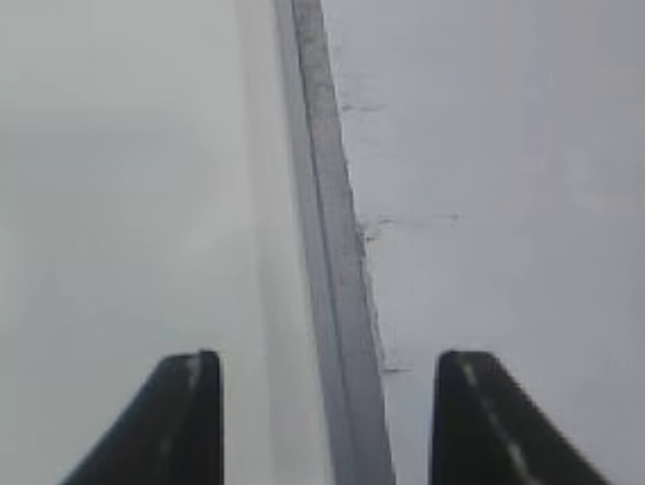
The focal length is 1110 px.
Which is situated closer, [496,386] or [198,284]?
[496,386]

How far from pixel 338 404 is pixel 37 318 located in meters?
0.10

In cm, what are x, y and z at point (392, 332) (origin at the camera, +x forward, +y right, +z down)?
(33.7, 2.1, 2.6)

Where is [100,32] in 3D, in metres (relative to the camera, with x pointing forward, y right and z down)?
(0.409, -0.083, -0.078)

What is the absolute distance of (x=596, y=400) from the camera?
0.32m

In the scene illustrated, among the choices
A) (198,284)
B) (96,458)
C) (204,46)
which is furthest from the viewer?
(204,46)

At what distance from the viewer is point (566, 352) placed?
33.2 centimetres

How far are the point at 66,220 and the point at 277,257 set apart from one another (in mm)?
71

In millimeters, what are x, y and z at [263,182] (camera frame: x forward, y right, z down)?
(369, -20, -20)

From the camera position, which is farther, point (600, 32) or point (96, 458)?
point (600, 32)

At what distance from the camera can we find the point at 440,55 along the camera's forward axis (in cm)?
39.8

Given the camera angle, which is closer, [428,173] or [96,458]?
[96,458]

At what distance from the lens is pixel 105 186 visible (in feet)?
1.21

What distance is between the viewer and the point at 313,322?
33.9 cm

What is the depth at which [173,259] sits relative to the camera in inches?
13.92

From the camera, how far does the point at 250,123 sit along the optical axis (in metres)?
0.38

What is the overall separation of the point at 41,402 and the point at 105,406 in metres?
0.02

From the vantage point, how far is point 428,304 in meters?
0.34

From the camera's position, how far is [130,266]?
0.35 meters

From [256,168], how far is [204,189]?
0.02m

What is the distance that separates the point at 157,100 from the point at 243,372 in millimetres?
111

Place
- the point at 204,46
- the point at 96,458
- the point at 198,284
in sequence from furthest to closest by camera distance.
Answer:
1. the point at 204,46
2. the point at 198,284
3. the point at 96,458

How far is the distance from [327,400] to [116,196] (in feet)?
0.33
